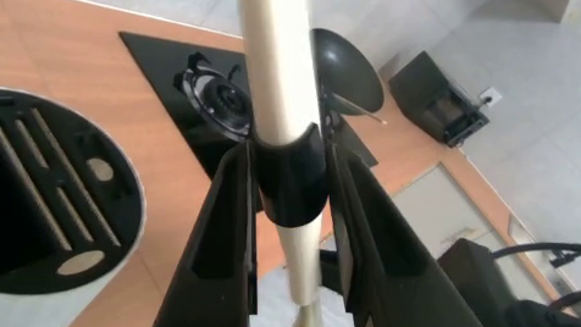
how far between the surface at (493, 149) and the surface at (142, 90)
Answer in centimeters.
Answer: 174.8 cm
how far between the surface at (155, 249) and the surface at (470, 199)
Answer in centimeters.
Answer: 145.7 cm
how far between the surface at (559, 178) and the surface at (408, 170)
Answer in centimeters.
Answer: 90.3 cm
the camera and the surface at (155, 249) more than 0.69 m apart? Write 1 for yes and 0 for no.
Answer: 0
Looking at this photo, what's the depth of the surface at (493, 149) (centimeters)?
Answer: 193.8 cm
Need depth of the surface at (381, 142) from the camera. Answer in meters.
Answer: 1.360 m
